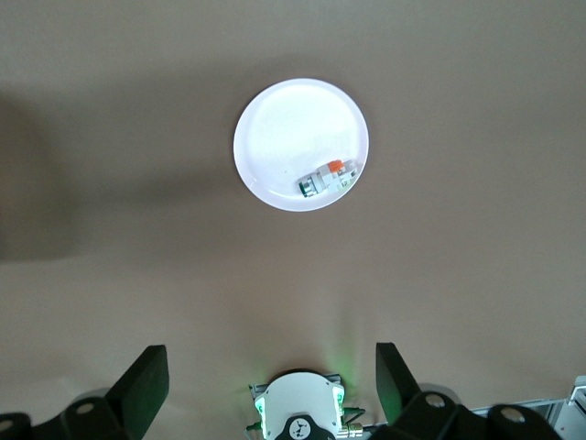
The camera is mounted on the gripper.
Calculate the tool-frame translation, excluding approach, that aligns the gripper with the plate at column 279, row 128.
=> 0.3 in to the left and 5.8 in up
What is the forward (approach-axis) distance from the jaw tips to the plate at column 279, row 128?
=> 13.3 in
